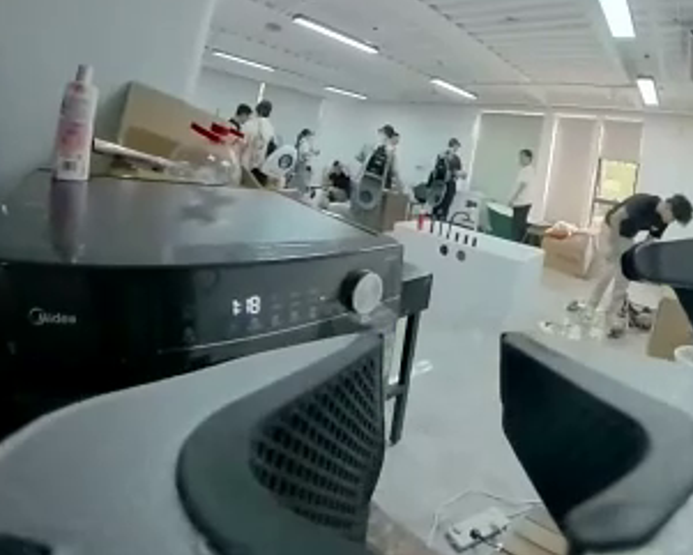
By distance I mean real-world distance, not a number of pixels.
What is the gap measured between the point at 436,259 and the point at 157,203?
294.7 centimetres

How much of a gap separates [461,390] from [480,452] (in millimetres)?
523

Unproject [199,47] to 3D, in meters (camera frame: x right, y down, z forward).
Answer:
(-0.816, -1.080, 1.517)

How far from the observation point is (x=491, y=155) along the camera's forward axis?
432.3 cm

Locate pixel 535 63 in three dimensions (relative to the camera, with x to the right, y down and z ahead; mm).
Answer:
(2367, -2703, 3422)

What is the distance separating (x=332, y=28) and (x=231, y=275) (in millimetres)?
4156

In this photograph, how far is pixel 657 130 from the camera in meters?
3.00

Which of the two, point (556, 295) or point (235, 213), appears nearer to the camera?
point (235, 213)

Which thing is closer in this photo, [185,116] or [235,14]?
[185,116]

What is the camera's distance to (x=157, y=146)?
1.41 m

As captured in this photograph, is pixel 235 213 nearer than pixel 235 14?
Yes

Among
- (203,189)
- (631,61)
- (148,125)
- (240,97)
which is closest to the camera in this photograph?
(203,189)

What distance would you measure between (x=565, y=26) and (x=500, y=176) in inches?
89.60

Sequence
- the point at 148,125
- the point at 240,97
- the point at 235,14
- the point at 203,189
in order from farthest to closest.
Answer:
1. the point at 240,97
2. the point at 235,14
3. the point at 148,125
4. the point at 203,189

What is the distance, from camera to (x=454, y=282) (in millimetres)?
3185

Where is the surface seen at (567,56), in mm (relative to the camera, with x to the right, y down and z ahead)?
(2514, -2499, 2910)

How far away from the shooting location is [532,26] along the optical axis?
2493 millimetres

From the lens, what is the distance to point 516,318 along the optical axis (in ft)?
9.48

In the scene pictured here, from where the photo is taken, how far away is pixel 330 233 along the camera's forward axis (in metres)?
0.61

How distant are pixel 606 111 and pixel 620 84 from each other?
0.44 m

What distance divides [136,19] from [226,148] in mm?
891

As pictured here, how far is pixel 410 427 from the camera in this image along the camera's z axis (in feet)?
5.94

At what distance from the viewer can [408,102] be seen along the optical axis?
15.421 feet
